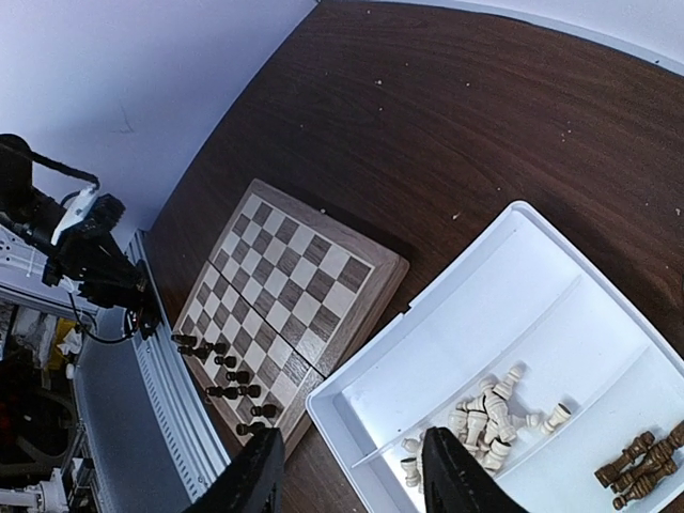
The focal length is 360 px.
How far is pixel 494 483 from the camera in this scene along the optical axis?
62 millimetres

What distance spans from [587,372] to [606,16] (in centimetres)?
39.6

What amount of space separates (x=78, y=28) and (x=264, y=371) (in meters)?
0.705

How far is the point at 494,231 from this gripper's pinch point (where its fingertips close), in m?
0.243

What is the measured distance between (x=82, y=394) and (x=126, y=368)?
1.093 feet

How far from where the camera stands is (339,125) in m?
0.496

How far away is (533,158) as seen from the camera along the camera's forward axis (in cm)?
32.4

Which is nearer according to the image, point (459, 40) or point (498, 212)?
point (498, 212)

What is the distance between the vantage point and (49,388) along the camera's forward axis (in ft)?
3.696

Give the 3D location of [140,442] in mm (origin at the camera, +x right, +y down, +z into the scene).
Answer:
(-387, 354, 538)

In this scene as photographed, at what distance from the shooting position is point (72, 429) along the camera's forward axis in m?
1.116

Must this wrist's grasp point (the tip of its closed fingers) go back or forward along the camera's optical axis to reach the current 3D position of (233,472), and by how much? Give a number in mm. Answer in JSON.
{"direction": "back", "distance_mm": 25}

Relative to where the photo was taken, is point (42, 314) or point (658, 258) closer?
point (658, 258)

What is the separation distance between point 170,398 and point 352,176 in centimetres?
45.4

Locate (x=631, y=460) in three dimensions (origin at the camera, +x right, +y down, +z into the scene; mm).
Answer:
(215, 156, 185)

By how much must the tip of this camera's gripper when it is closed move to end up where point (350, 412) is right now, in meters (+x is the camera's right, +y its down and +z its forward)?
(0.001, 0.106, 0.253)

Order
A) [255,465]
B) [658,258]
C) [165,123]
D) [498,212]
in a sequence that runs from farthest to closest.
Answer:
[165,123], [498,212], [658,258], [255,465]

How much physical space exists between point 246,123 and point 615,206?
61.8 centimetres

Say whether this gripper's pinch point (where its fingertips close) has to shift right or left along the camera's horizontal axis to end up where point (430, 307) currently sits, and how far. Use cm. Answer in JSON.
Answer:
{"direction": "right", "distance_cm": 7.3}

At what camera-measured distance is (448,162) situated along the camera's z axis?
37.8cm

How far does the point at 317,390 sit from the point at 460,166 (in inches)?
10.73

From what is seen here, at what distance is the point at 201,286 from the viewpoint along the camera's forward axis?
515 mm

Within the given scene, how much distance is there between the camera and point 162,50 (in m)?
0.594

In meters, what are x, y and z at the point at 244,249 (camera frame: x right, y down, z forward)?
(-0.141, -0.006, 0.482)

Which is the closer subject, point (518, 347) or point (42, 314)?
point (518, 347)

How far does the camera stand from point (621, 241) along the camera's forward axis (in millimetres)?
255

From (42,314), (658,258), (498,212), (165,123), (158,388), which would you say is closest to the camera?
(658,258)
